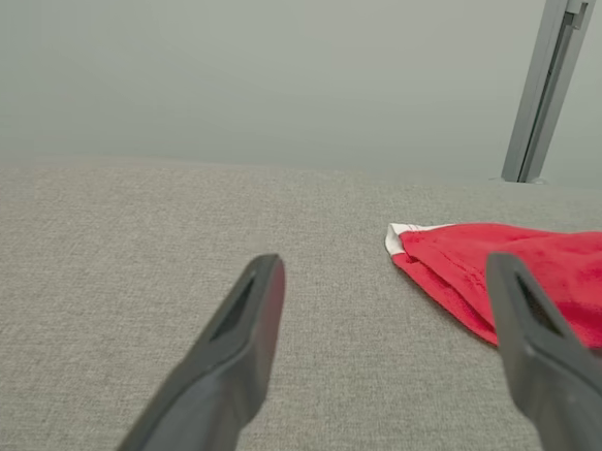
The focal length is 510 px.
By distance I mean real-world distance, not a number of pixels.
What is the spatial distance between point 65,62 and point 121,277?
1.694 feet

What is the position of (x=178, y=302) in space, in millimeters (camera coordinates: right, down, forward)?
(-64, 41, 292)

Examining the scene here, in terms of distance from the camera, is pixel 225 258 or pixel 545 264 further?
pixel 225 258

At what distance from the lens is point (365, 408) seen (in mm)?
231

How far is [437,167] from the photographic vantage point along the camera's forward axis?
29.62 inches

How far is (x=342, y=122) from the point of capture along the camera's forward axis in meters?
0.731

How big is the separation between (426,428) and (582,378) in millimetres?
168

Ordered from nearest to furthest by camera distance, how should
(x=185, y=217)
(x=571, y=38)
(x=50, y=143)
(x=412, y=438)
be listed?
(x=412, y=438), (x=185, y=217), (x=571, y=38), (x=50, y=143)

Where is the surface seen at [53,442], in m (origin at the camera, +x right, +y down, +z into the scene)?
(-0.097, 0.086, 0.226)

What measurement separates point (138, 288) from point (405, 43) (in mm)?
506

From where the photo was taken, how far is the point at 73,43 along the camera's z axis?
2.317 ft

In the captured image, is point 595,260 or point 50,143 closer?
point 595,260

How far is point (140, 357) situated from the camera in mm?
261

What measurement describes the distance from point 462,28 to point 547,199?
0.330 m

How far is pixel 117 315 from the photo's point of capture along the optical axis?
285 millimetres

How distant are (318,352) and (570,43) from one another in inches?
24.08

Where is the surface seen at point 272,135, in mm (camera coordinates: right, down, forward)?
(-40, -128, 752)

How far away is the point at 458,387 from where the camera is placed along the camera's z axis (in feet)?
0.782

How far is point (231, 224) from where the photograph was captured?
36.4 centimetres

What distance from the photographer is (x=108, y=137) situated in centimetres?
77.4

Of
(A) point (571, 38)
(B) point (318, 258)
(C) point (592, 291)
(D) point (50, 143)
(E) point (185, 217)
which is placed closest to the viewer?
(C) point (592, 291)

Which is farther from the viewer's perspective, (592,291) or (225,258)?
(225,258)

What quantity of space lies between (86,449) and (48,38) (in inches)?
24.82
